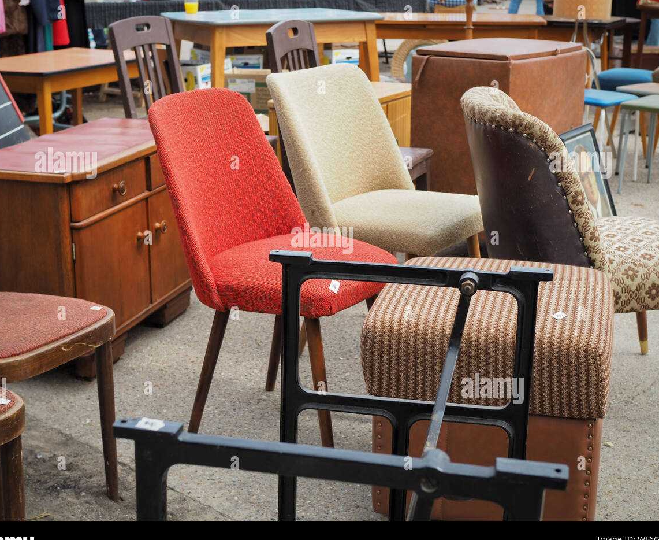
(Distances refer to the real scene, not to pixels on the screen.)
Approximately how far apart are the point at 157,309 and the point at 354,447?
96 centimetres

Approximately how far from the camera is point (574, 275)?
189 centimetres

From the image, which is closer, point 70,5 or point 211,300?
point 211,300

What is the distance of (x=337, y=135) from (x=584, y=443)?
4.64ft

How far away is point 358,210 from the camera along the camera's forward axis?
261 cm

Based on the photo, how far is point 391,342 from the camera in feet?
5.47

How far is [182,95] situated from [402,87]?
235 cm

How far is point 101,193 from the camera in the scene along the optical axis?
242cm

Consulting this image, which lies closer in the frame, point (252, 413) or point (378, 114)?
point (252, 413)

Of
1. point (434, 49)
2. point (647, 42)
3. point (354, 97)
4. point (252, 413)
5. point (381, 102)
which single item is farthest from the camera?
point (647, 42)

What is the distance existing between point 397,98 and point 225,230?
219 cm

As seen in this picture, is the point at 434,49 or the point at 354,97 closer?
the point at 354,97

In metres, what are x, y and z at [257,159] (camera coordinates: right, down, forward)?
(-0.20, -0.31, 2.33)

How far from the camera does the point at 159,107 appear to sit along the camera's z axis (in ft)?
6.72

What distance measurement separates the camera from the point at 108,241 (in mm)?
2472

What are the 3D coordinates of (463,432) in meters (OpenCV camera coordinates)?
(0.28, 0.34, 1.74)

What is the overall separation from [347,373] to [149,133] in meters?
1.05

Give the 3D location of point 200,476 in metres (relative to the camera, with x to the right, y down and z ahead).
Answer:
(-0.32, 0.52, 2.05)

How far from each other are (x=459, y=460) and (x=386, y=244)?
89 centimetres

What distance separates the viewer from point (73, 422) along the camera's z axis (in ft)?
7.51

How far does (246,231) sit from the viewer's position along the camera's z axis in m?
2.31

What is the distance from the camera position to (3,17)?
5510 mm

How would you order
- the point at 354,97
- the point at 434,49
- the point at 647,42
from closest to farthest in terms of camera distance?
the point at 354,97
the point at 434,49
the point at 647,42
